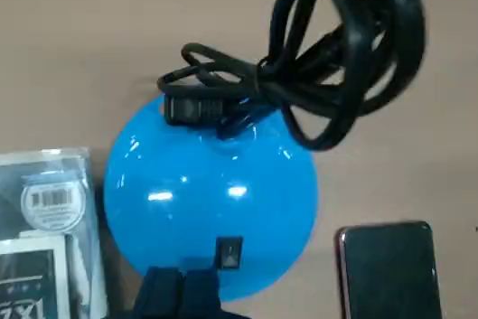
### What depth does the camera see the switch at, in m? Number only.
0.193

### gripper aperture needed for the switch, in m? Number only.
0.014

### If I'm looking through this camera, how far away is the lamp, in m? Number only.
0.219

